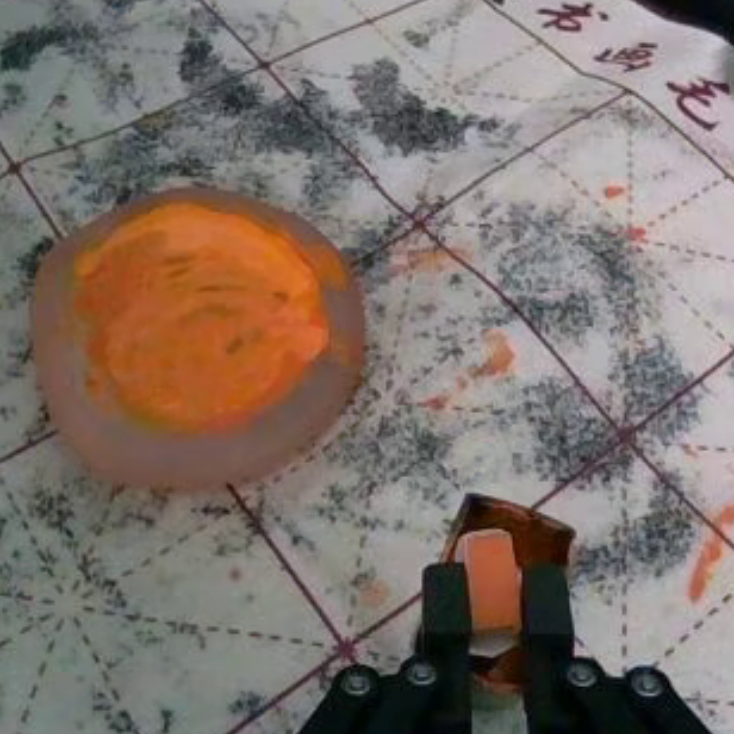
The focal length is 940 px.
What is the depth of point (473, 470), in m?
0.260
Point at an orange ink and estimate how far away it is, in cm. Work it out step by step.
Position in the image: (198, 301)
Edges: (85, 338), (319, 291)
Span in pixels = sqrt((319 - 85)**2 + (338 - 291)**2) = 239 px
Physical span ~ 6.7 cm
Depth = focal length * physical span / span in pixels = 940 * 6.7 / 239 = 26.4 cm
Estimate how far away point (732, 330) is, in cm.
29.4
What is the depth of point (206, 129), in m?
0.337
